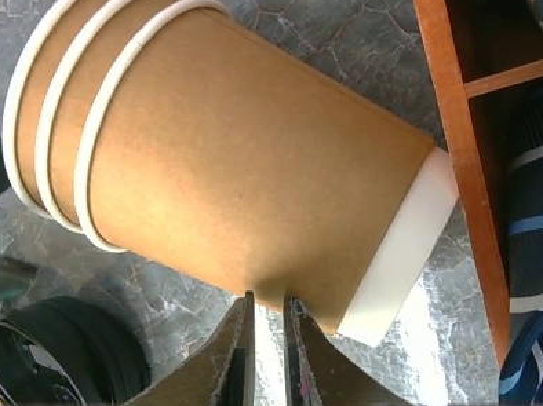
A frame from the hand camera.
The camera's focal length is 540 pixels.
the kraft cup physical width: 65 mm.
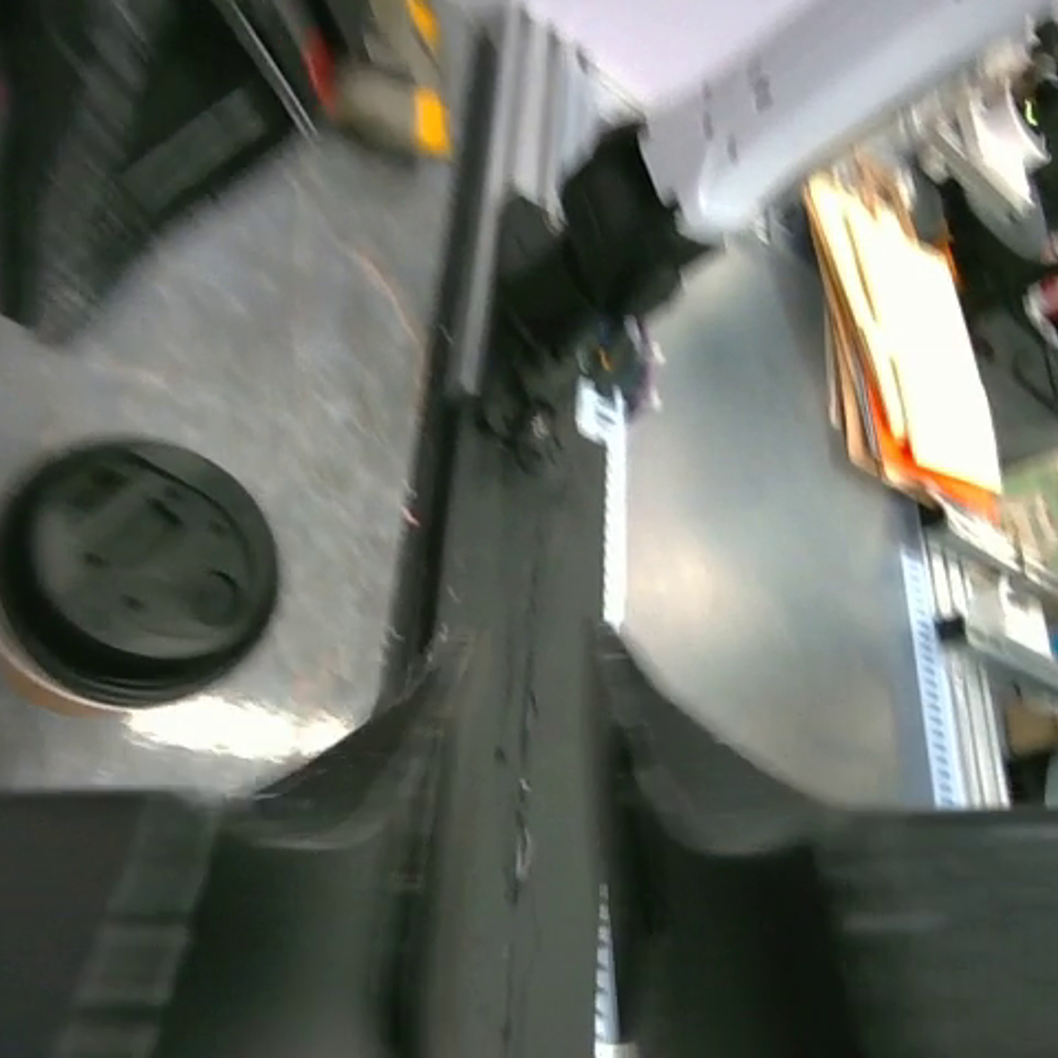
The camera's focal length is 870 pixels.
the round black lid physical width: 83 mm.
